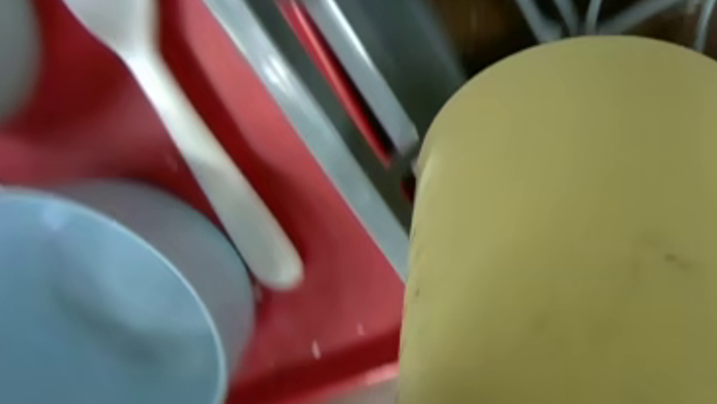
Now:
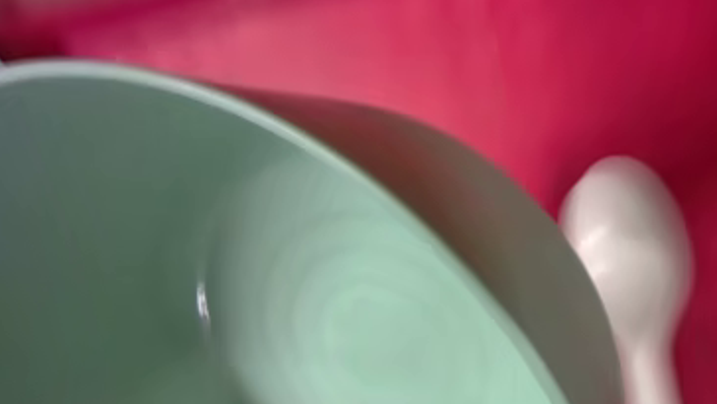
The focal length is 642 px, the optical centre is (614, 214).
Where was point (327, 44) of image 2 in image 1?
out of view
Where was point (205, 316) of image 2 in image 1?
out of view
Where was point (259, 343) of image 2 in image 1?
out of view
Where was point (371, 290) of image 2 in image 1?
out of view
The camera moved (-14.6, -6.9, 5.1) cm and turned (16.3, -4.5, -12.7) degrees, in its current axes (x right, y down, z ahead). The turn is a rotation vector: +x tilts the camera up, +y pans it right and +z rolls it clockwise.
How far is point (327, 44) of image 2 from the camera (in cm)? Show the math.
Match in image 1: out of view, so can't triangulate
Depth by eye: about 21.7 cm
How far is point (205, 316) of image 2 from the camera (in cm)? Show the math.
Match in image 1: out of view, so can't triangulate
Depth by eye: about 11.1 cm
